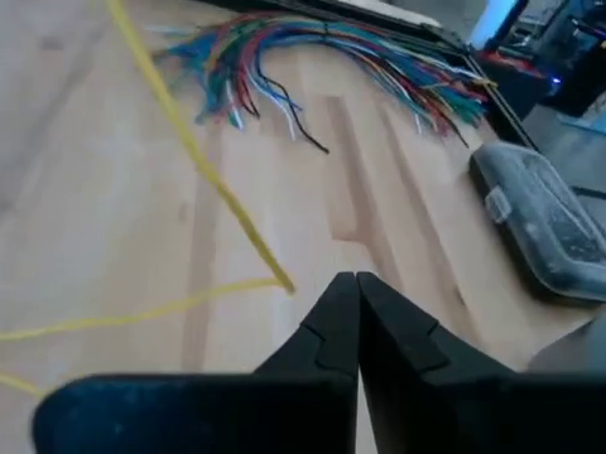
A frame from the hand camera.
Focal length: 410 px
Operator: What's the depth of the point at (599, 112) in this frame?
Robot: 2657 millimeters.
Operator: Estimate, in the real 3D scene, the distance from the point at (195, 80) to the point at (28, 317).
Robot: 221 millimeters.
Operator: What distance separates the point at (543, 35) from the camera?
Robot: 2903 millimeters.
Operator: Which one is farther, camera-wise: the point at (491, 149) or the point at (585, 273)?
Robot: The point at (491, 149).
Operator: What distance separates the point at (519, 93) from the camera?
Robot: 1865 millimeters.
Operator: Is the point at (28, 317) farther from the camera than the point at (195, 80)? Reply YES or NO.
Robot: NO.
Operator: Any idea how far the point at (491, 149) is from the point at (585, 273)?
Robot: 126 millimeters.
